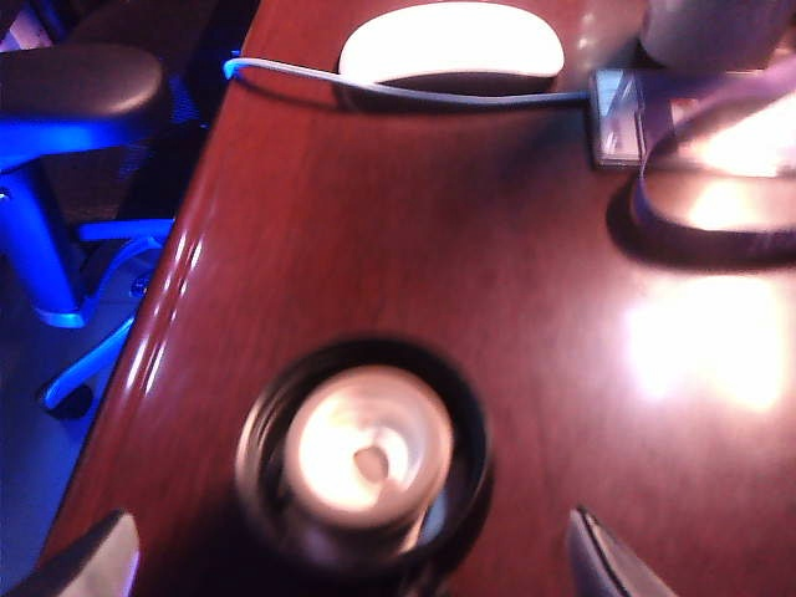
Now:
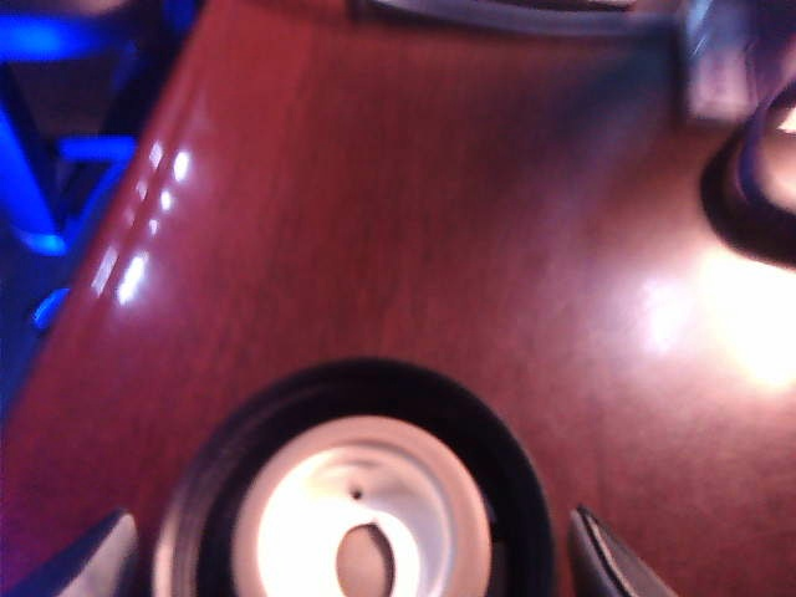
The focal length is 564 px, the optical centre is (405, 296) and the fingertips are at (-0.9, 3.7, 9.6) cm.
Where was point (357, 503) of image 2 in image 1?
[362, 433]
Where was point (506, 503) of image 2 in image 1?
[462, 428]
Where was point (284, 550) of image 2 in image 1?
[316, 458]
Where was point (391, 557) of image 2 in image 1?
[386, 460]
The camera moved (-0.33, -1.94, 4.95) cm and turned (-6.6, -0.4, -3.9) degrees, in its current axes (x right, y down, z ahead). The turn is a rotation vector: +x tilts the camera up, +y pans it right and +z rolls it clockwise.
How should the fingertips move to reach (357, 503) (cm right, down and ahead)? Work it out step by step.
In image 1: (362, 433)
Lens distortion: small
Without the rotation = (362, 433) rotated by (6.6, 0.4, 3.9) degrees = (360, 363)
Parallax in y = 363 − 503 = -140 px
Pixels from centre = 363 − 296 = 67 px
Depth = (focal length × move down − pixels from centre × move ahead) / parallax = (564 × (-1.94) − 67 × 4.95) / (-140) = (-1094.16 − 331.65) / (-140) = -1425.81 / (-140) = 10.2 cm
Right of the camera = (x − centre x) × depth / focal length = (357 − 405) × 10.2 / 564 = -0.9 cm
Down from the camera = (y − centre y) × depth / focal length = (503 − 296) × 10.2 / 564 = 3.7 cm
Offset = (right, down, depth) − fingertips = (-0.9, 3.7, 10.2) − (-0.9, 3.7, 9.6) = (0.0, 0.0, 0.6) cm
Would the fingertips close on that exact spot? yes
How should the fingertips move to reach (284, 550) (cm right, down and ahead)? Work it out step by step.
In image 1: (316, 458)
Lens distortion: small
Without the rotation = (316, 458) rotated by (6.6, 0.4, 3.9) degrees = (314, 383)
Parallax in y = 383 − 550 = -167 px
Pixels from centre = 383 − 296 = 87 px
Depth = (focal length × move down − pixels from centre × move ahead) / parallax = (564 × (-1.94) − 87 × 4.95) / (-167) = (-1094.16 − 430.65) / (-167) = -1524.81 / (-167) = 9.1 cm
Right of the camera = (x − centre x) × depth / focal length = (284 − 405) × 9.1 / 564 = -2.0 cm
Down from the camera = (y − centre y) × depth / focal length = (550 − 296) × 9.1 / 564 = 4.1 cm
Offset = (right, down, depth) − fingertips = (-2.0, 4.1, 9.1) − (-0.9, 3.7, 9.6) = (-1.1, 0.4, -0.5) cm
Would the fingertips close on that exact spot? yes
